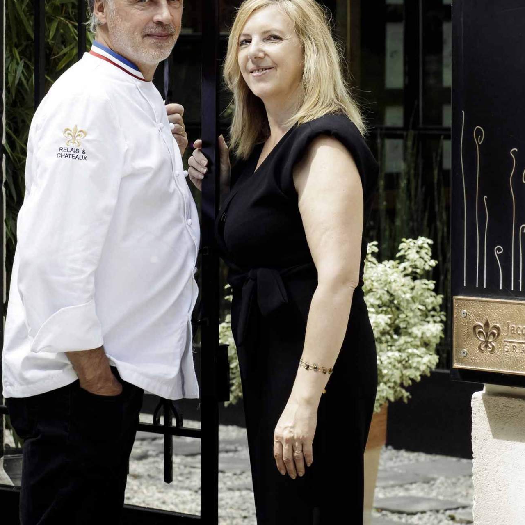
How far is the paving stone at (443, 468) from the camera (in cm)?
764.5
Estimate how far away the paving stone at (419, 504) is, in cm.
695.3
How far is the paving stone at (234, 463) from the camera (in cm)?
789.8
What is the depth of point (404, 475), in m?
7.492
